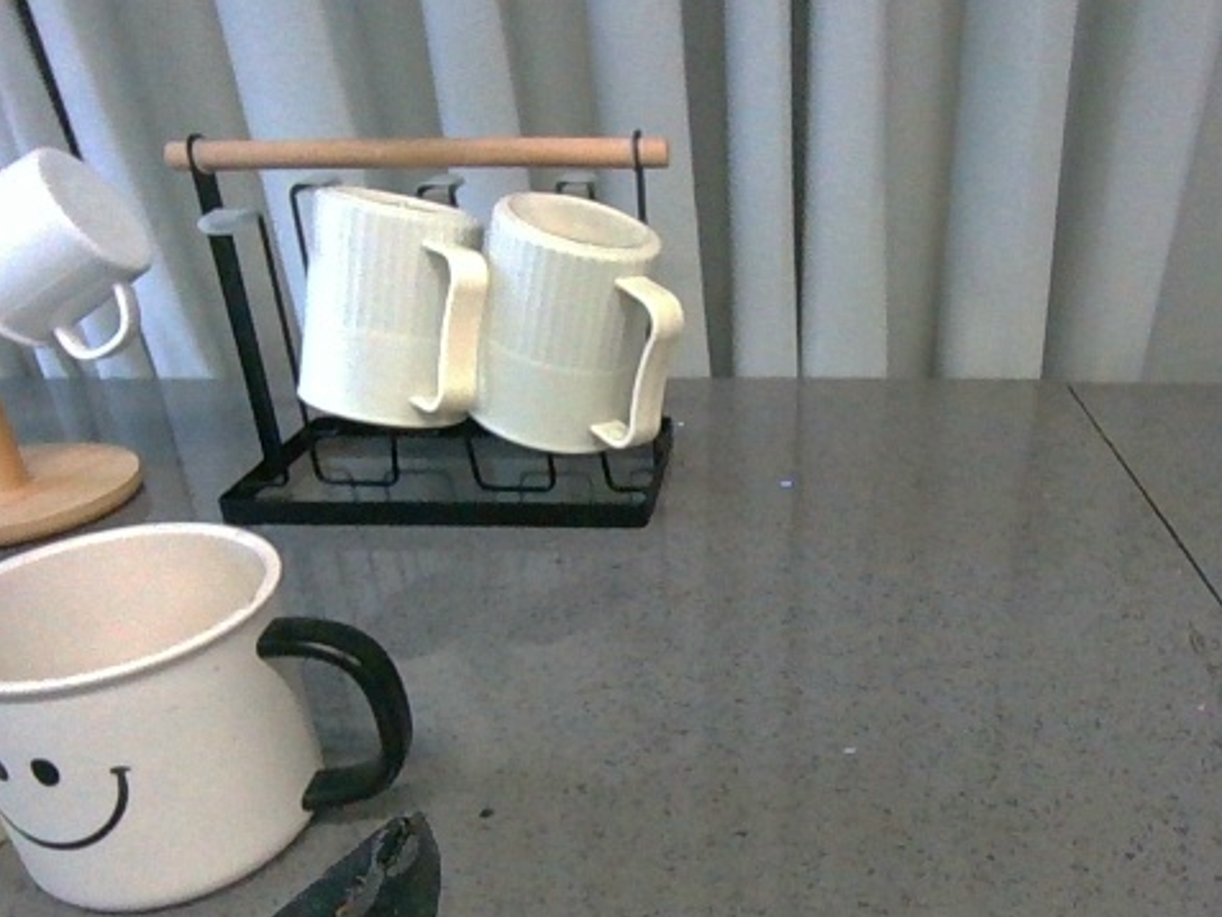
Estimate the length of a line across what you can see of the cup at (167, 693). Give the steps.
Actual size ≈ 11.3 cm
Edge pixels: (79, 538), (265, 863)
Size in pixels = √((265 - 79)² + (863 - 538)²) = 374 px
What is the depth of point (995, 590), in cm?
44.3
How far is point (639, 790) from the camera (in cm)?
33.2
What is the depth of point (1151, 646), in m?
0.40
